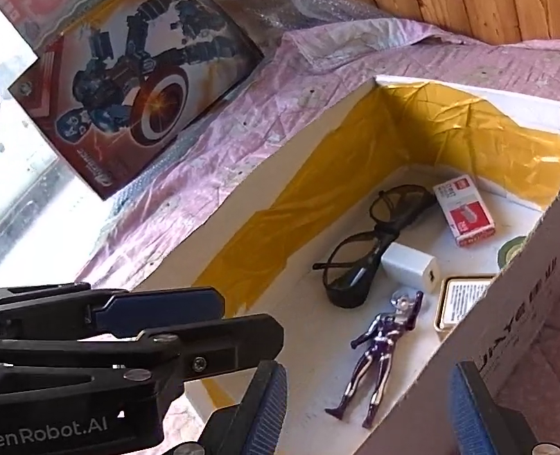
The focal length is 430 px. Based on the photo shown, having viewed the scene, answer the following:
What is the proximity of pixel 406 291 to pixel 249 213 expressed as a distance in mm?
150

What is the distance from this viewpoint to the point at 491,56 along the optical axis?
0.571 metres

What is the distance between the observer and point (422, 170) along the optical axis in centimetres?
43.3

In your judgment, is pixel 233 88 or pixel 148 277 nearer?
pixel 148 277

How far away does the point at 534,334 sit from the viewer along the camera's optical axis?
0.252 meters

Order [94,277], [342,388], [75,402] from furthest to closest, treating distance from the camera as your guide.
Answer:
[94,277], [342,388], [75,402]

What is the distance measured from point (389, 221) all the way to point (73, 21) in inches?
30.11

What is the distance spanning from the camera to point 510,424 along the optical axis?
3.19 inches

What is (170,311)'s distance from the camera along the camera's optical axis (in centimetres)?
18.6

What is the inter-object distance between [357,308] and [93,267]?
1.563ft

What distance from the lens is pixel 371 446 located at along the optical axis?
0.509 ft

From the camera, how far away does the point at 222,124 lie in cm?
74.9

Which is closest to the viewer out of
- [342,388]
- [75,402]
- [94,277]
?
[75,402]

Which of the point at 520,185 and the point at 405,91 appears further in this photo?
the point at 405,91

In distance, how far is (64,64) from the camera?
72.8 cm

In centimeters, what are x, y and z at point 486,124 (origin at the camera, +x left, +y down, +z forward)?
(-17.0, -9.0, 32.2)

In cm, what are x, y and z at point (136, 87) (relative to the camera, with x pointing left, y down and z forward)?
(29.3, -27.7, 79.0)

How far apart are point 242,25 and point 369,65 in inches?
13.13

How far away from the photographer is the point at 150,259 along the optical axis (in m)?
0.590

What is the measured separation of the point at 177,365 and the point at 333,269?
289mm

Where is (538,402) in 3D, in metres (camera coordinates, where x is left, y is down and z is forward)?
(-0.168, 0.116, 0.227)

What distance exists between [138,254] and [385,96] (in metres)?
0.414

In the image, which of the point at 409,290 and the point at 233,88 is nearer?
the point at 409,290
